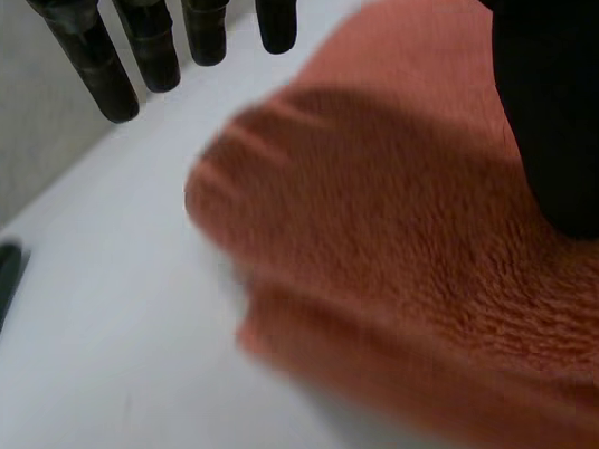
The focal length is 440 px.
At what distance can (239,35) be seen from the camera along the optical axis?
60.1cm

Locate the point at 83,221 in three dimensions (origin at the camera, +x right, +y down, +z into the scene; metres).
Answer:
(-0.205, -0.003, 0.410)

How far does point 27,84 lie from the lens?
57.1 centimetres

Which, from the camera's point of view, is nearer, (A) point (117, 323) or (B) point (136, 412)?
(B) point (136, 412)

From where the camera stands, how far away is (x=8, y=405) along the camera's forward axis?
0.256 metres

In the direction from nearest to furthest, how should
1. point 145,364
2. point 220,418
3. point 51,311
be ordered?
point 220,418, point 145,364, point 51,311

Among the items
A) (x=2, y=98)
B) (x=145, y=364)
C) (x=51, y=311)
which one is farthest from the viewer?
(x=2, y=98)

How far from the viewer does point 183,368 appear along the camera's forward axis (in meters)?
0.201

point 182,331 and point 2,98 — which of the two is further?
point 2,98

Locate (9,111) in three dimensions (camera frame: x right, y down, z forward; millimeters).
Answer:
(-388, -152, 570)

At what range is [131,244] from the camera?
31.5cm

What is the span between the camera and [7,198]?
23.59 inches

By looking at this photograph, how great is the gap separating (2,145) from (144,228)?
40.1 centimetres

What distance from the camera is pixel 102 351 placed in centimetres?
24.3

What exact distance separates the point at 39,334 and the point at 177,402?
16.4 cm

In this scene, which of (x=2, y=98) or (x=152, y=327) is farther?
(x=2, y=98)

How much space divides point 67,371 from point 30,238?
28.4 centimetres

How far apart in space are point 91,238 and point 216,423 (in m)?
0.252

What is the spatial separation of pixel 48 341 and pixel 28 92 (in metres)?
0.436

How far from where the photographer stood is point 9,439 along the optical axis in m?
0.233

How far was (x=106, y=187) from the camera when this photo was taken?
0.445 metres

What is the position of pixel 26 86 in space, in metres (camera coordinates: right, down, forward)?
(-0.366, -0.185, 0.571)

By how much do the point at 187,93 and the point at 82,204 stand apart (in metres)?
0.188
